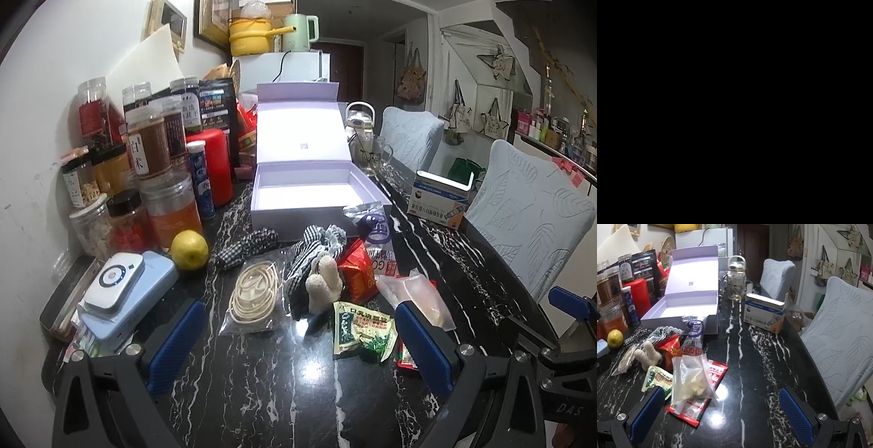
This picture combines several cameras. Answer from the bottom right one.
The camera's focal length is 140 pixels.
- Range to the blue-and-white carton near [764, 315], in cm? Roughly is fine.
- 39 centimetres
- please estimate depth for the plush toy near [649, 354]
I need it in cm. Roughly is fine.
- 23 centimetres
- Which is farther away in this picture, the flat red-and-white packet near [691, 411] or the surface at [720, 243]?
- the surface at [720, 243]
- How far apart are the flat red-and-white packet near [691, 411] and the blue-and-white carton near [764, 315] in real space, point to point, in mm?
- 306 millimetres
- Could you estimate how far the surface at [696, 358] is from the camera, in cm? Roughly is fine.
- 23 centimetres
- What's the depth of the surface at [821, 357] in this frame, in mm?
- 492 millimetres
